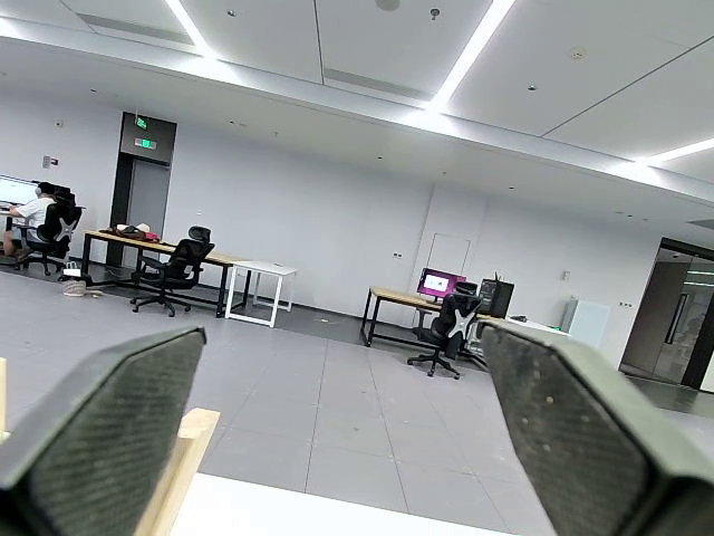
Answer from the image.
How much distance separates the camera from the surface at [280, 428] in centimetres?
173.7 cm
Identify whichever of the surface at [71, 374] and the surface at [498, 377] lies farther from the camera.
the surface at [498, 377]
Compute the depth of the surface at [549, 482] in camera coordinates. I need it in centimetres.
6.8 cm
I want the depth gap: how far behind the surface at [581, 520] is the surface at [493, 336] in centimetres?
2.6 cm
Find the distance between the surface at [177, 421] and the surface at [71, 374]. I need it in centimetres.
2.9 cm
